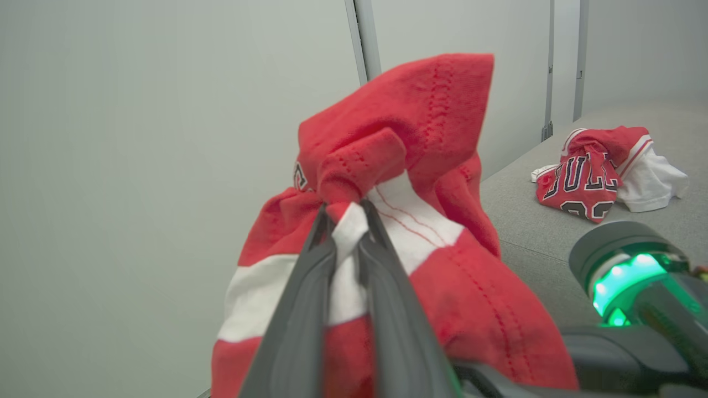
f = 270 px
**How wide does the hand have to open to take the red lettered jersey at (576, 189)? No need to be exact. Tell me briefly.**
The red lettered jersey at (576, 189) is roughly 11 cm across.

**Need depth of the red lettered jersey at (576, 189) from the camera. No need to be exact. Tell me briefly.**
In camera coordinates, the red lettered jersey at (576, 189) has a depth of 42 cm.

